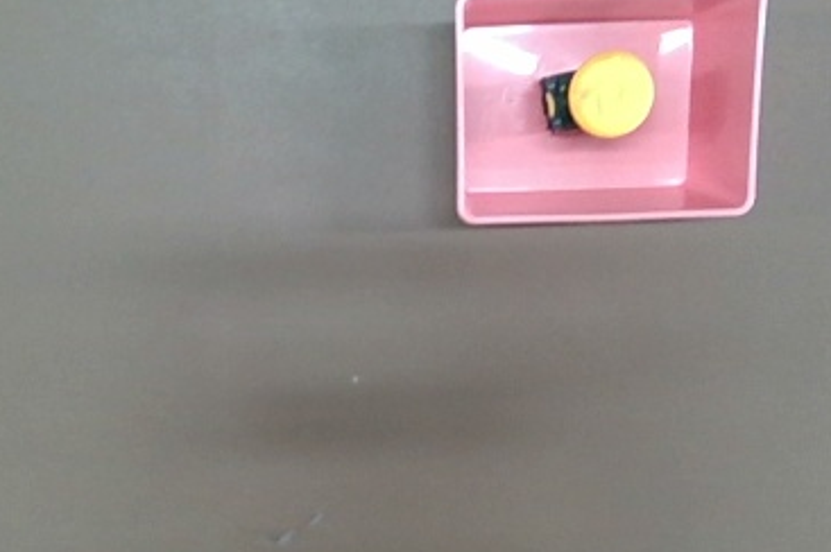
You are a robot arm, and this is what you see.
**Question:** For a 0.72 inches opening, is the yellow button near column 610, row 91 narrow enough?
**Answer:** No

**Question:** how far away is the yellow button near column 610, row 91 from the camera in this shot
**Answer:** Roughly 15.7 inches

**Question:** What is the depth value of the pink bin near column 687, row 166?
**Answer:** Roughly 19.1 inches

